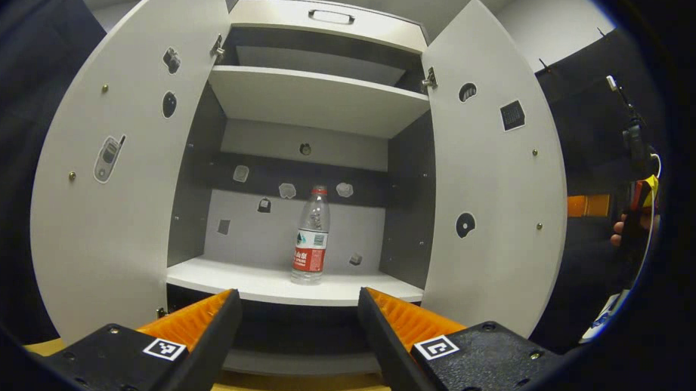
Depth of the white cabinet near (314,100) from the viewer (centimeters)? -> The white cabinet near (314,100) sits about 48 cm away.
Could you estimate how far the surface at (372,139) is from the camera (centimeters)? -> It's 70 cm away.
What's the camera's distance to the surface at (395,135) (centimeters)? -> The depth is 65 cm.
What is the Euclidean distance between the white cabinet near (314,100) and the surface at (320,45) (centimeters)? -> It's about 17 cm.
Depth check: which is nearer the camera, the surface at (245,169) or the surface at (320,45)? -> The surface at (320,45), I think.
